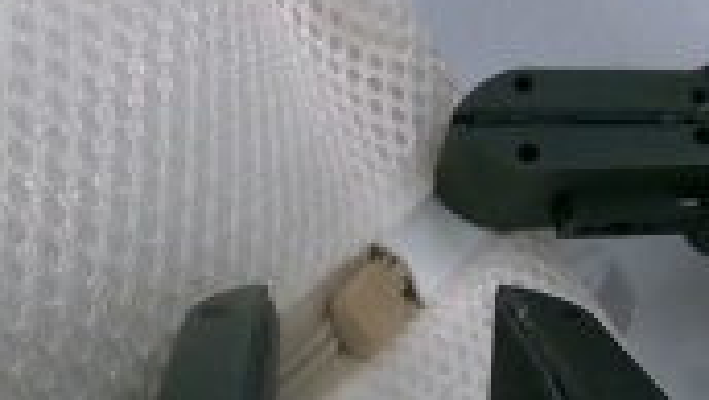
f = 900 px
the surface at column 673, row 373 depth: 8 in
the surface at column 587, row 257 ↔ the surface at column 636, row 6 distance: 3 in
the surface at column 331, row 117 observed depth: 6 in
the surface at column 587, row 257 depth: 7 in
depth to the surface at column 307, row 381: 4 in
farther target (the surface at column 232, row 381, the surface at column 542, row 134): the surface at column 542, row 134
